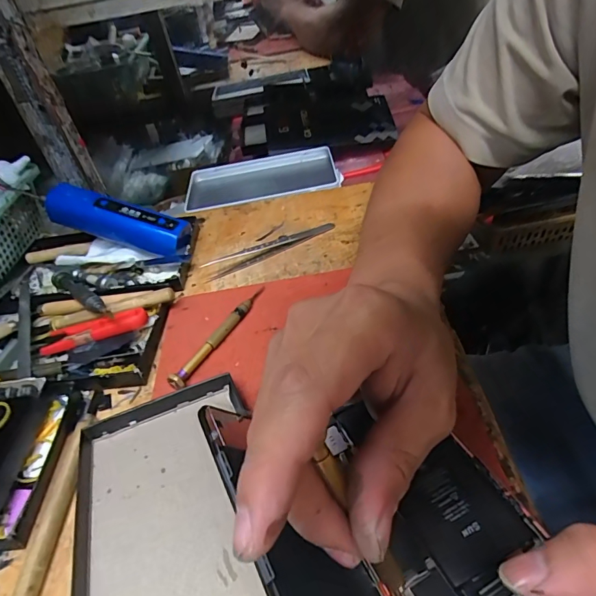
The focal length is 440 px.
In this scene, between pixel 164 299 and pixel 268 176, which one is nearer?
pixel 164 299

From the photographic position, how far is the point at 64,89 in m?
0.71

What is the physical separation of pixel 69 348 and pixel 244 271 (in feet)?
0.50

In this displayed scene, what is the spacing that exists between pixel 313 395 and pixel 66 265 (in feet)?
1.20

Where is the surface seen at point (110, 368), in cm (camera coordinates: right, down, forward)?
(-13.4, 5.0, 31.2)

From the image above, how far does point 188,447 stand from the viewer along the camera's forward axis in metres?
0.26

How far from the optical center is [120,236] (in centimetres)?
40.4

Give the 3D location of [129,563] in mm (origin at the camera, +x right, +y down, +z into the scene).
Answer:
(-81, 128, 209)

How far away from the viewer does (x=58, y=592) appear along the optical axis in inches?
8.53

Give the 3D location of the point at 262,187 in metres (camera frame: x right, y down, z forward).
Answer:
(-0.045, -0.143, 0.560)

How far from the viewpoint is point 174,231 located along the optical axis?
39.0 cm

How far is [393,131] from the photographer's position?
0.55 m

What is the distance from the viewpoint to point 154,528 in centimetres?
22.2

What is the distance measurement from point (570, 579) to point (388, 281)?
5.55 inches

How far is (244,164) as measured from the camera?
0.55m

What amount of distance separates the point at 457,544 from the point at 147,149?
0.83 meters

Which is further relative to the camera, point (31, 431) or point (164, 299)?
point (164, 299)

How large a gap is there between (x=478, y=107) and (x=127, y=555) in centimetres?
35.4

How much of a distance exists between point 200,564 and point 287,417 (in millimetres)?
131

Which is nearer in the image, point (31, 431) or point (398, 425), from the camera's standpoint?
point (398, 425)

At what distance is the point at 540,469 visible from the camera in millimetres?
382

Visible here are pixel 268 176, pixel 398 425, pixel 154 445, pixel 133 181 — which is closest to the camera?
pixel 398 425

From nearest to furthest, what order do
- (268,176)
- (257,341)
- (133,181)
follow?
(257,341) → (268,176) → (133,181)
